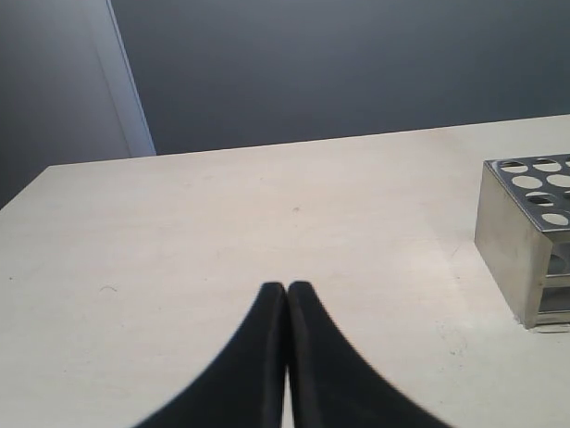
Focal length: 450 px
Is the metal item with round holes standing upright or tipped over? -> Standing upright
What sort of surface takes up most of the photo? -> A pale, flat tabletop
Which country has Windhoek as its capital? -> Windhoek is the capital of Namibia.
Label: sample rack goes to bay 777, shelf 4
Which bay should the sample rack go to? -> Bay 777
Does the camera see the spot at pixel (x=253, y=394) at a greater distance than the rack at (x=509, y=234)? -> no
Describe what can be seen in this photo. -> A shiny metal rack with round holes in its top is partly in view at the right edge. The dark, pointed gripper reaches in from the bottom, and there is a plain grey backdrop behind. The rest of the work area is empty.
